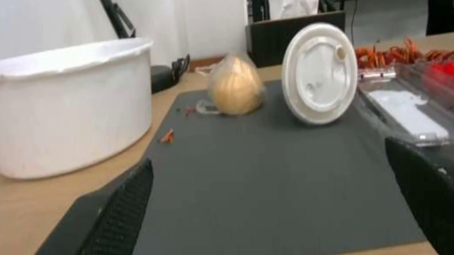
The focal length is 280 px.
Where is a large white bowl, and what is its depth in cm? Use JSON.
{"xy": [60, 101], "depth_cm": 28.5}
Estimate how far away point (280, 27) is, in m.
0.639
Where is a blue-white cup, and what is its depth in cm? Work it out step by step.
Position in the image: (319, 74)
Opposite edges: (281, 77), (357, 70)
Apparent size = sqrt((357 - 281)**2 + (77 - 70)**2) = 76 px
True size ~ 8.7 cm
Distance from the camera = focal length * true size / apparent size = 280 * 8.7 / 76 = 32.1 cm
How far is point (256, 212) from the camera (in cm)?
22.2
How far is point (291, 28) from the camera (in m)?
0.642
